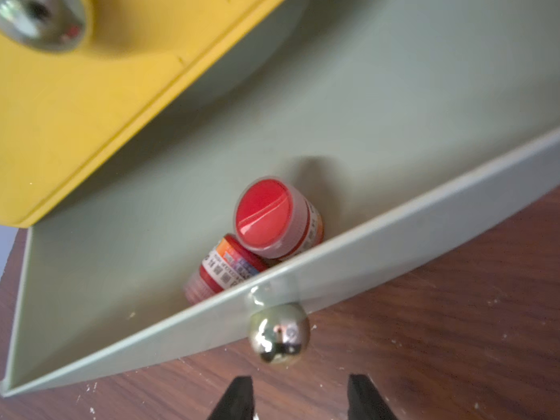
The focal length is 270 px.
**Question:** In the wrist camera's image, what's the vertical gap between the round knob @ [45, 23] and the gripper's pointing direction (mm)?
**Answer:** Up 100 millimeters

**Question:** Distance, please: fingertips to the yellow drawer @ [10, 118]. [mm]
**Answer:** 120 millimeters

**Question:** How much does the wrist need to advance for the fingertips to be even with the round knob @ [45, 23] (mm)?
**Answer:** 5 millimeters

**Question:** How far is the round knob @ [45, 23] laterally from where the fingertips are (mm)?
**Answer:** Left 51 millimeters

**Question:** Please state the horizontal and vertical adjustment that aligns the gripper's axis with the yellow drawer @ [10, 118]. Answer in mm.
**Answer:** Left 84 millimeters, up 82 millimeters

